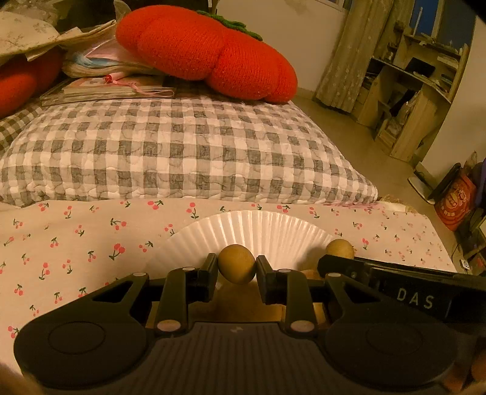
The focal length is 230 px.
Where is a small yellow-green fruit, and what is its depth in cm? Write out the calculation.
Pixel: (237, 266)
Endpoints: (236, 244), (236, 284)
Apparent size = 284 - 244 = 40 px
Real size ≈ 2.7 cm
Distance = focal length · real size / apparent size = 230 · 2.7 / 40 = 15.5 cm
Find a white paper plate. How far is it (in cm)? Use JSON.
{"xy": [291, 243], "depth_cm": 20.8}
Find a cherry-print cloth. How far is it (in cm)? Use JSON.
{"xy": [63, 250], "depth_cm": 18.2}
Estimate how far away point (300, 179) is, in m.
0.287
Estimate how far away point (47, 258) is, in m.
0.170
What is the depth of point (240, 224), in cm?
20.2
